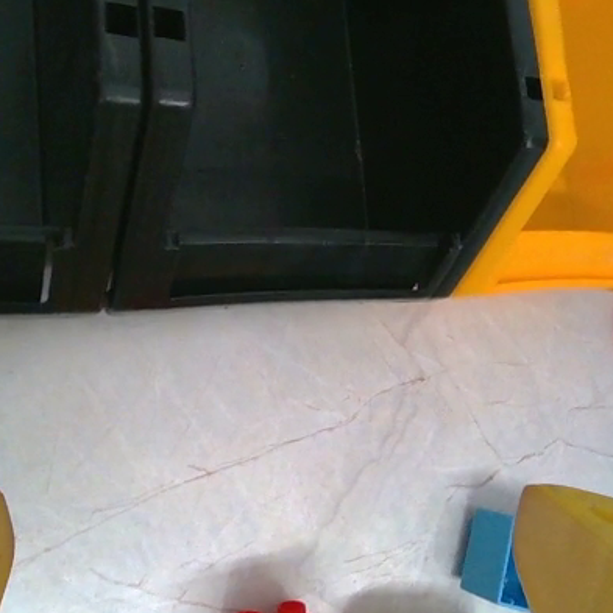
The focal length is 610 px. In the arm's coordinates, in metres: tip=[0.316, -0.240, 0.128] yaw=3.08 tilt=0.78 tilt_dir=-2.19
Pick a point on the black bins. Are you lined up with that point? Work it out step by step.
Black bins: pixel (283, 83)
Spot straight below the gripper: (94, 462)
Offset right in the picture ≈ 0.064 m
Offset up in the picture ≈ 0.137 m
Picture right, in the arm's axes = (cos(yaw), sin(yaw)) = (cos(3.08), sin(3.08)) = (-0.998, 0.062)
Picture up, in the arm's axes = (-sin(yaw), cos(yaw)) = (-0.062, -0.998)
Move = offset right * picture right + offset up * picture up = 0.064 * (-0.998, 0.062) + 0.137 * (-0.062, -0.998) = (-0.072, -0.133) m
Target = tip + move = (0.316, -0.240) + (-0.072, -0.133) = (0.244, -0.373) m
Length of the move = sqrt((-0.072)^2 + (-0.133)^2) = 0.151 m
Lined up (within 0.02 m)? 0.151 >= 0.02, so no
